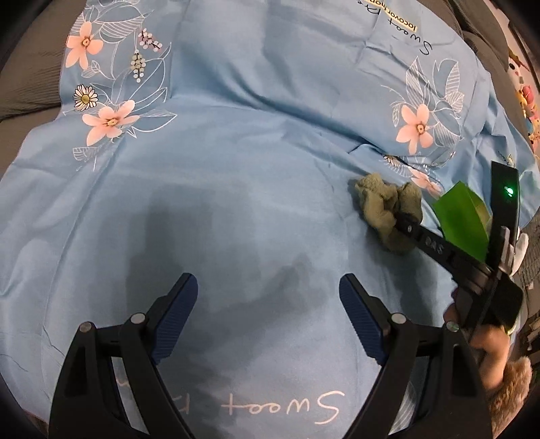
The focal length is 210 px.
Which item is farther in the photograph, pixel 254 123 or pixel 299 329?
pixel 254 123

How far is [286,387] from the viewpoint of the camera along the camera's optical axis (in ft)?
0.371

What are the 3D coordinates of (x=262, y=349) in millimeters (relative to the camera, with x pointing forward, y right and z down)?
(127, -5, 91)

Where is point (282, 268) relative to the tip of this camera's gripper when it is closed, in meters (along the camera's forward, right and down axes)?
(0.034, 0.010, 0.004)

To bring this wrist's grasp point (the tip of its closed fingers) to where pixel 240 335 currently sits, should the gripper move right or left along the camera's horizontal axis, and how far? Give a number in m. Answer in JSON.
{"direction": "left", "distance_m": 0.021}

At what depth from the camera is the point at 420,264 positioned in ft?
0.667

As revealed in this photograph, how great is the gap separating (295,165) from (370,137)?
16.4 centimetres

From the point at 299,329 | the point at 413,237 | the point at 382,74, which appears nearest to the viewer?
the point at 299,329

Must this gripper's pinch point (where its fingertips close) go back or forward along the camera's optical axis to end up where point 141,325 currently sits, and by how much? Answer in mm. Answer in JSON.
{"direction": "back", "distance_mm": 67}

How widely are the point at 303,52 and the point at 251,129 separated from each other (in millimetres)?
139

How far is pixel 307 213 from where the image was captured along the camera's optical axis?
201mm

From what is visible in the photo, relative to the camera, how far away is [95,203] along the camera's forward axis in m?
0.144

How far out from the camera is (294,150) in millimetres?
254

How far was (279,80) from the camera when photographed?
0.823ft

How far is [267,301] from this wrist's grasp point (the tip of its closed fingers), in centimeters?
3.0

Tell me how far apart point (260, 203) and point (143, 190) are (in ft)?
0.374

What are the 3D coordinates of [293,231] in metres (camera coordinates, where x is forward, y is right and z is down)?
(0.186, 0.021, 0.009)

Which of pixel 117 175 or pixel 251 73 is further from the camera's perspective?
pixel 251 73

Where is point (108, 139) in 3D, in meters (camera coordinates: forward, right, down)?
(0.207, -0.226, -0.114)

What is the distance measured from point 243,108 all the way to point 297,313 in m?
0.285

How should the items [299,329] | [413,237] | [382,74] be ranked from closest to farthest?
[299,329] < [413,237] < [382,74]

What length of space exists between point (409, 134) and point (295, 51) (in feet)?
0.750

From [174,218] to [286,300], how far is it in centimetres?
11.3

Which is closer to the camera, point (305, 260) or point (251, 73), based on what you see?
point (305, 260)

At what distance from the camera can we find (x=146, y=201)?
163mm

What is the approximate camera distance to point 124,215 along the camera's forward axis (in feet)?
0.490

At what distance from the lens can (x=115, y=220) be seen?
0.145m
